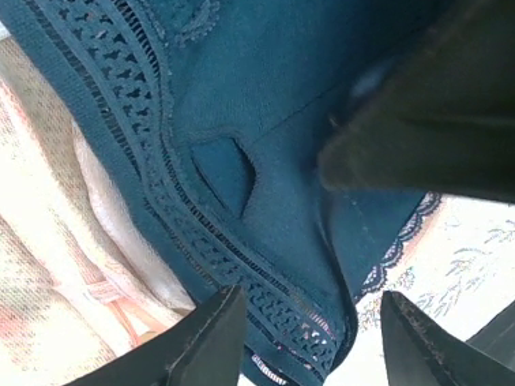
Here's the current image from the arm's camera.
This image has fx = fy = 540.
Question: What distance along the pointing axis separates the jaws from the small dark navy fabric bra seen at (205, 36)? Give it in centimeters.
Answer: 6.5

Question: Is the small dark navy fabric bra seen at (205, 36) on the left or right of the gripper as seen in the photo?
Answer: left

